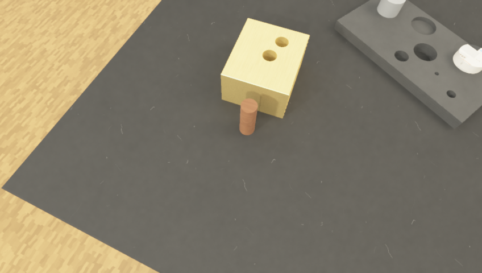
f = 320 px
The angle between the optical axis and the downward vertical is 27 deg.
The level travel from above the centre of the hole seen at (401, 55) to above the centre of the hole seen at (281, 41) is 16 cm.
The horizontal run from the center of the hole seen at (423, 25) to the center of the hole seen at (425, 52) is 5 cm.
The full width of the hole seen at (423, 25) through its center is 3 cm.
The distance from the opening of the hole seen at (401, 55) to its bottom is 1 cm.
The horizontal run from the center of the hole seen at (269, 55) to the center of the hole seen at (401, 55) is 18 cm.
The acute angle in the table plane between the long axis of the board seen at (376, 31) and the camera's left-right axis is 52 deg.
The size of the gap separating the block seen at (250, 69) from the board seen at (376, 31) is 8 cm.
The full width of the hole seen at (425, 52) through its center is 3 cm.
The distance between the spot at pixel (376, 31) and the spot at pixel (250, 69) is 20 cm.
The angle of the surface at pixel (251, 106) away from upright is 90 deg.
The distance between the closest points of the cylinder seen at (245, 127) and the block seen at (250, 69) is 2 cm.
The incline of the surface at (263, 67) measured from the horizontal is 0 deg.
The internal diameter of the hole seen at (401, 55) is 2 cm.
